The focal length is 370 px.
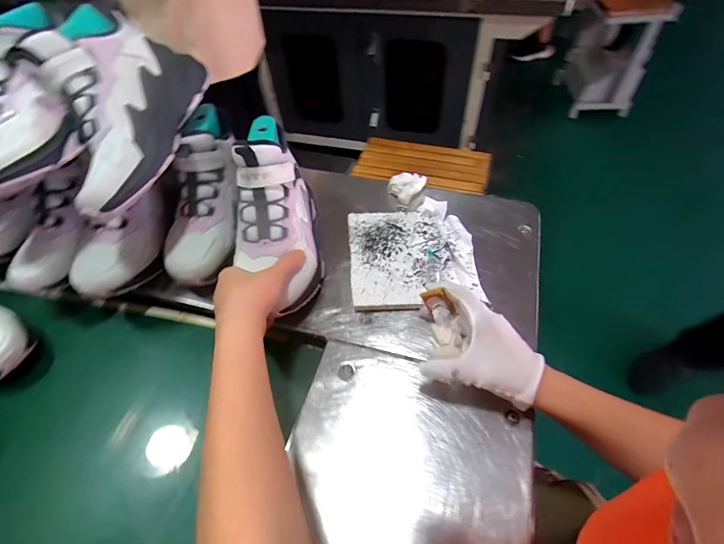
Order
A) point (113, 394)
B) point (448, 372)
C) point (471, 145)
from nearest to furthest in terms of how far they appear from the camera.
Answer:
point (448, 372) → point (113, 394) → point (471, 145)

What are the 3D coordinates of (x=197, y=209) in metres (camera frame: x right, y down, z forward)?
(-0.214, -0.081, 0.484)

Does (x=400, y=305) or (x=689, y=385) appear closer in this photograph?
(x=400, y=305)

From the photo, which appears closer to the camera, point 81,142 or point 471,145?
point 81,142

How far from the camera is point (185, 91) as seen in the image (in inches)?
17.94

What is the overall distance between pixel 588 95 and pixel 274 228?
2165 mm

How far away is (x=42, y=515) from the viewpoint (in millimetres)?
386

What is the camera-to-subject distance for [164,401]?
45.7 cm

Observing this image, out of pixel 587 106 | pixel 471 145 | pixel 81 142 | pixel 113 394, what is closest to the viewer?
pixel 81 142

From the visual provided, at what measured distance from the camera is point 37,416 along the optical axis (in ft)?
1.490

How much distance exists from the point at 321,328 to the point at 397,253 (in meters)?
0.142

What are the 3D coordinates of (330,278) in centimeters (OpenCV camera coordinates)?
(-4.2, 0.9, 49.5)

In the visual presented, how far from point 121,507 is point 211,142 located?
16.57 inches

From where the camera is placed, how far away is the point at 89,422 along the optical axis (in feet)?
1.479

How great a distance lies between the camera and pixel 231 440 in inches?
9.88

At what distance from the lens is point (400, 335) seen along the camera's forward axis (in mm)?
445

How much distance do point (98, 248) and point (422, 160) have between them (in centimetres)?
84.4

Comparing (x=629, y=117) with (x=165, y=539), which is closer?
(x=165, y=539)

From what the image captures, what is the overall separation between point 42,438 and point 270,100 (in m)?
1.504

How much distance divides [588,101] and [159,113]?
2.217 m

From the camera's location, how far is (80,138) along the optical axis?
0.412 m

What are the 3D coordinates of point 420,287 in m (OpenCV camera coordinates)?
(0.073, 0.020, 0.465)

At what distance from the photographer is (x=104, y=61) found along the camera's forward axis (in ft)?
1.316
